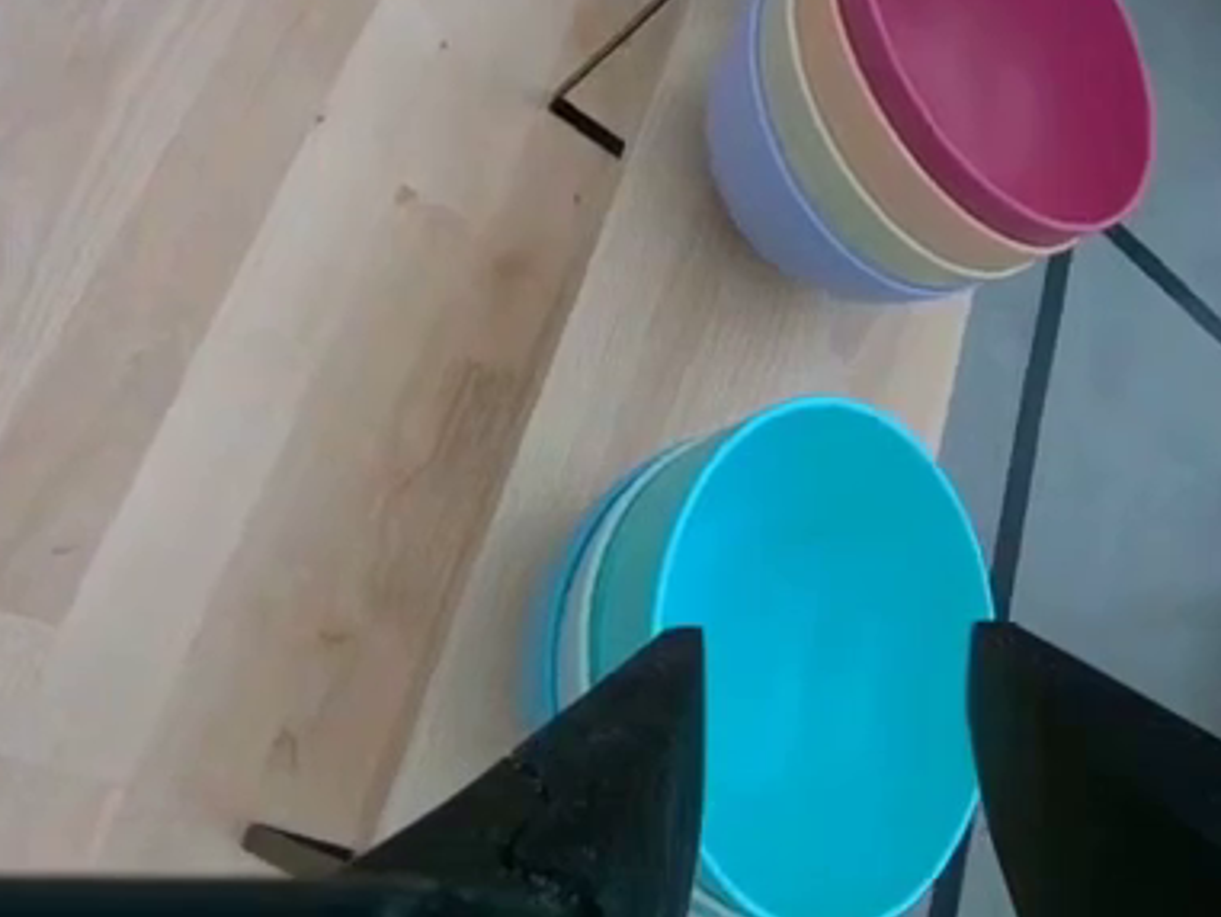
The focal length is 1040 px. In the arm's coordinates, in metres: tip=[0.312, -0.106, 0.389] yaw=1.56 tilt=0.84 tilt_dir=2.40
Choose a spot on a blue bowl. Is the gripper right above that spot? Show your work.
Blue bowl: at (773, 213)
Going straight down, the gripper lands at: (176, 712)
Offset right in the picture ~ 0.143 m
Offset up in the picture ~ 0.178 m
Picture right, in the arm's axes = (cos(yaw), sin(yaw)) = (cos(1.56), sin(1.56)) = (0.011, 1.000)
Picture up, in the arm's axes = (-sin(yaw), cos(yaw)) = (-1.000, 0.011)
Move = offset right * picture right + offset up * picture up = 0.143 * (0.011, 1.000) + 0.178 * (-1.000, 0.011) = (-0.176, 0.145) m
Goal = tip + move = (0.312, -0.106) + (-0.176, 0.145) = (0.136, 0.039) m
Distance to move = sqrt((-0.176)**2 + 0.145**2) = 0.228 m
Lined up (within 0.02 m)? 0.228 >= 0.02, so no
